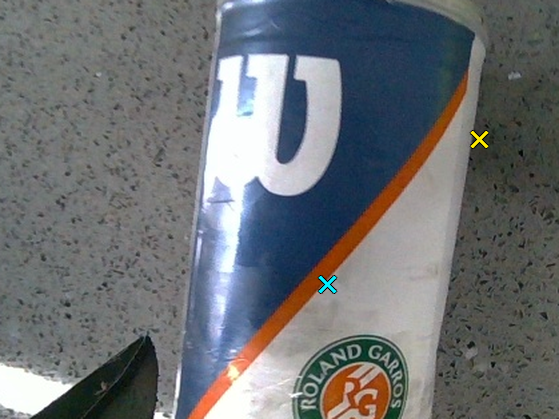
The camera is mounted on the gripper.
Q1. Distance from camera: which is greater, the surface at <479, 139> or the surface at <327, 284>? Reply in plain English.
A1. The surface at <479, 139> is the more distant one.

